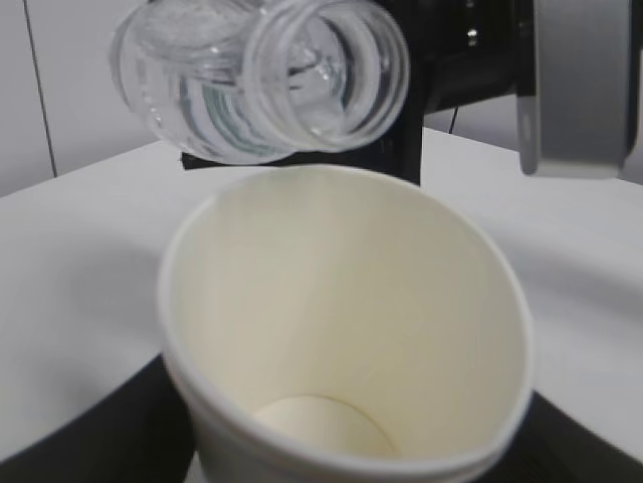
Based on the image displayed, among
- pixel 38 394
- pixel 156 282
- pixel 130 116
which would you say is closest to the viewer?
pixel 38 394

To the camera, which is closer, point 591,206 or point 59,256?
point 59,256

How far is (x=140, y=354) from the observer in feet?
0.854

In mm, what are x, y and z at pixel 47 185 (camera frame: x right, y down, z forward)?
(-223, -32, 406)

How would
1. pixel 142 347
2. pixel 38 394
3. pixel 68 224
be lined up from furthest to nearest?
pixel 68 224 → pixel 142 347 → pixel 38 394

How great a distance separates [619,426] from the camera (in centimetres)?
25.3

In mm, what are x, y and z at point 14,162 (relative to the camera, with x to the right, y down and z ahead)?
(-245, -50, 399)

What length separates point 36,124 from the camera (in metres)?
0.405

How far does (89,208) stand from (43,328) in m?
0.135

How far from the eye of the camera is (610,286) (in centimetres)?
36.8

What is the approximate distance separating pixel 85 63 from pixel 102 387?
0.301 meters

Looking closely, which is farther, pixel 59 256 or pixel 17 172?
pixel 17 172

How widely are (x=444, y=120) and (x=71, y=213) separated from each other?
1.568ft

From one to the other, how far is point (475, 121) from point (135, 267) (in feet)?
1.593

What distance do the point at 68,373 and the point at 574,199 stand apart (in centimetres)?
46.9

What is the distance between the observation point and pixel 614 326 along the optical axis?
0.326m

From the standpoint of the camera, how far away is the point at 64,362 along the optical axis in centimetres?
25.1

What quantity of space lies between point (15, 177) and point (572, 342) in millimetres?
428

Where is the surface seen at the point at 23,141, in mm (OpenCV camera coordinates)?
(-239, -67, 400)

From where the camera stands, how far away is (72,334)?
0.267m

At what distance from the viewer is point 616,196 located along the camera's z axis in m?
0.521

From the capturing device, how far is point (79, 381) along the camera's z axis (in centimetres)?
24.2

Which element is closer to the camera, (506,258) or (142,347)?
(142,347)
